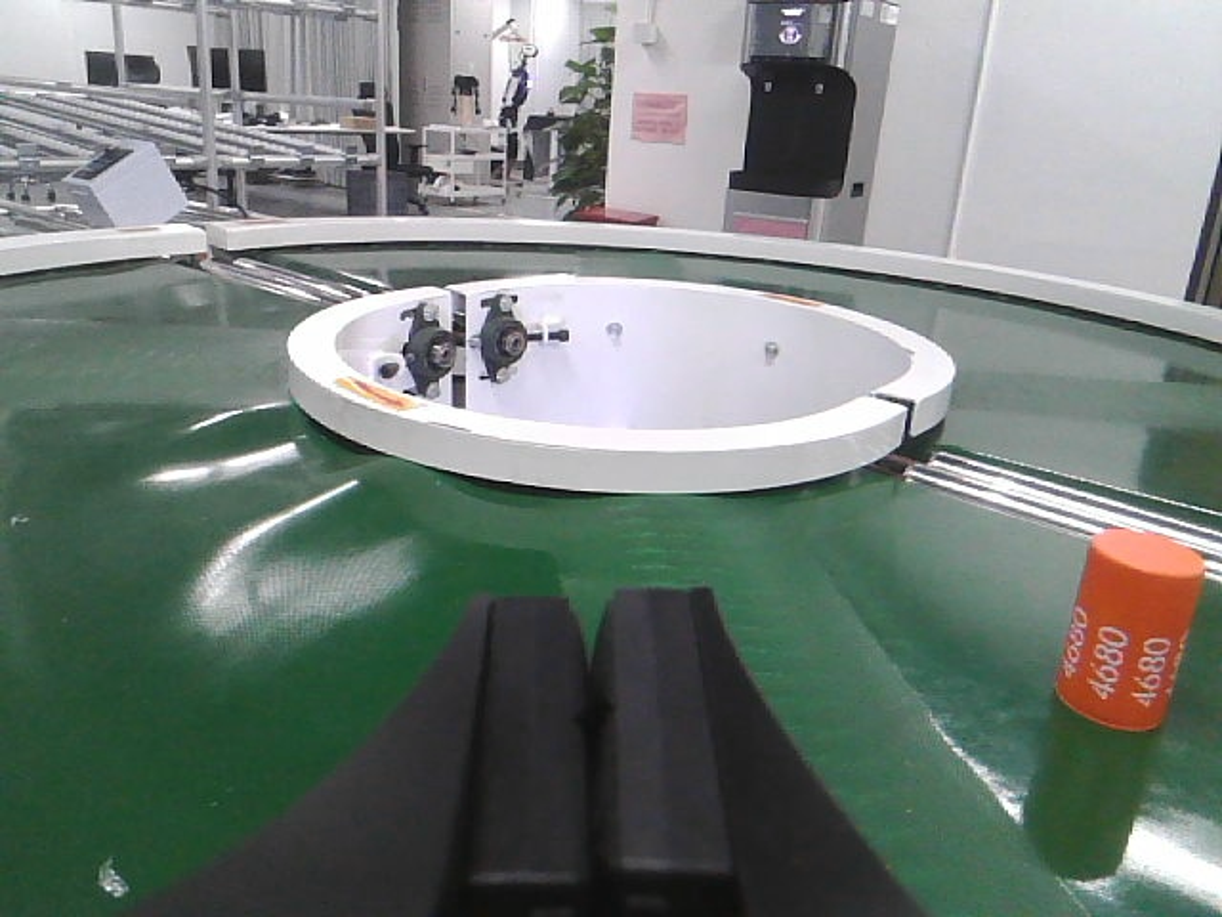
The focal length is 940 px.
Measured along its longest side, the orange capacitor @ (1142, 581) is about 8cm.
